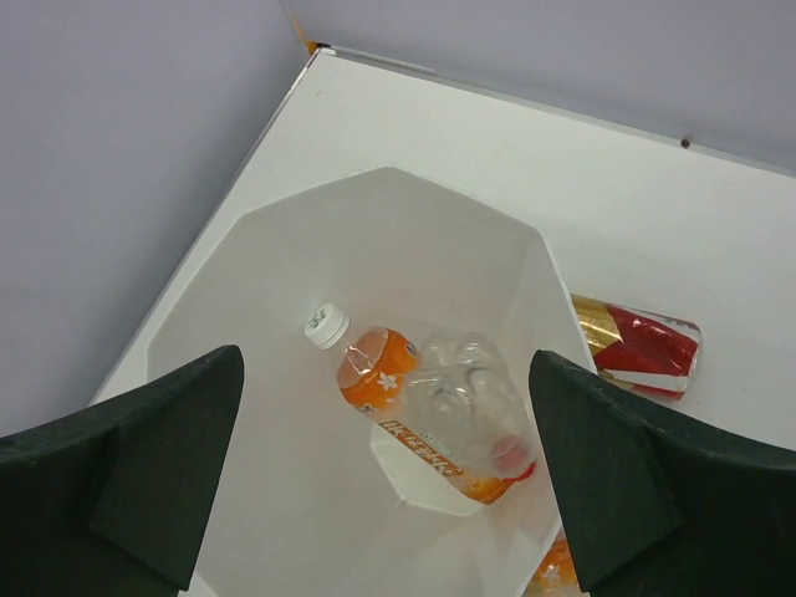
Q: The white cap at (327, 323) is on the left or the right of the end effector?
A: left
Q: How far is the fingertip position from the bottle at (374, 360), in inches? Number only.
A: 8
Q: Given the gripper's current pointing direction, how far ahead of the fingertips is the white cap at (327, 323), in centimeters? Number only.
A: 13
